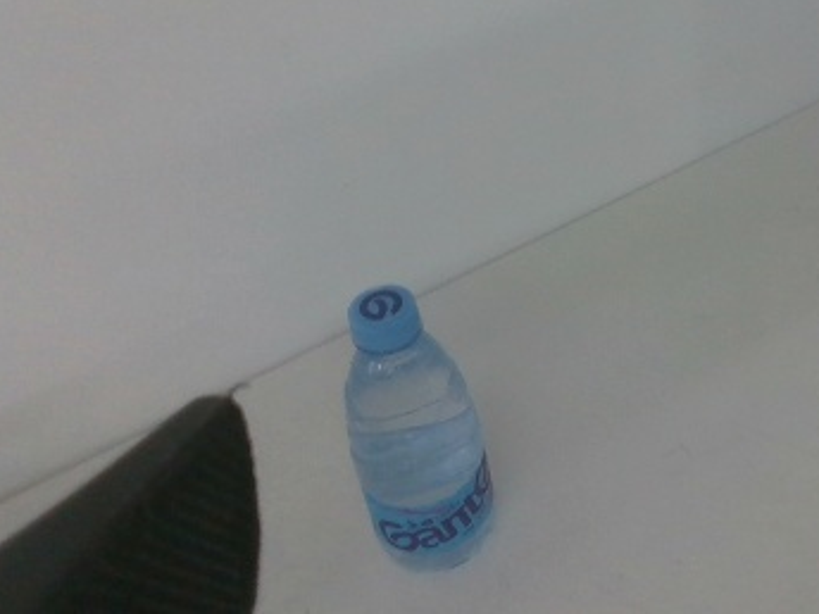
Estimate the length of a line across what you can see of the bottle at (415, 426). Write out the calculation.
Physical size ≈ 6.0 cm
Edges: (351, 443), (474, 412)
Size in pixels = sqrt((474 - 351)^2 + (443 - 412)^2) = 127 px
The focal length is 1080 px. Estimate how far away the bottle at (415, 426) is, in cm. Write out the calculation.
Distance = focal length * physical size / size in pixels = 1080 * 6.0 / 127 = 51.0 cm
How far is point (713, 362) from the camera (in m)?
0.649
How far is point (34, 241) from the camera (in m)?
0.566
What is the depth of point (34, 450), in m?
0.632
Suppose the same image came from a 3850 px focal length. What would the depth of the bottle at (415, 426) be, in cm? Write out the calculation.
Distance = focal length * physical size / size in pixels = 3850 * 6.0 / 127 = 181.9 cm
